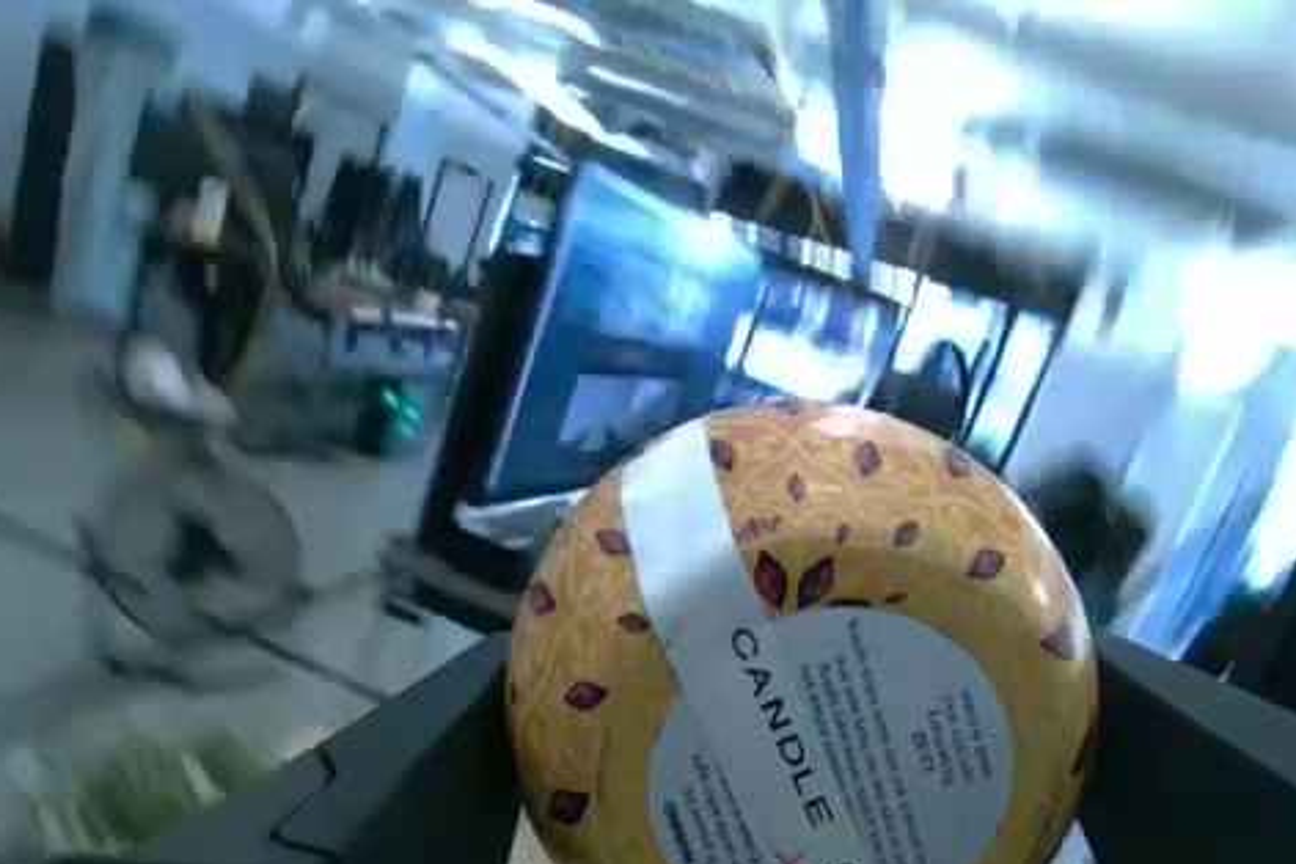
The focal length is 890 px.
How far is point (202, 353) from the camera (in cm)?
405.1
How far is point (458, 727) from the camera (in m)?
0.081
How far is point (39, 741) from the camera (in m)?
2.143
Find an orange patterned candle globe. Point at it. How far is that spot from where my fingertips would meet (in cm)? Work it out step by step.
Where the fingertips would meet: pixel (778, 658), depth ≈ 11.0 cm
Orange patterned candle globe: pixel (923, 700), depth ≈ 8.4 cm
Ahead = object depth − fingertip depth = 8.4 − 11.0 = -2.6 cm
Right of the fingertips ≈ 1.1 cm
Down from the fingertips ≈ 0.0 cm
Distance = √(ahead² + right² + down²) = √((-2.6)² + 1.1² + 0.0²) = 2.8 cm
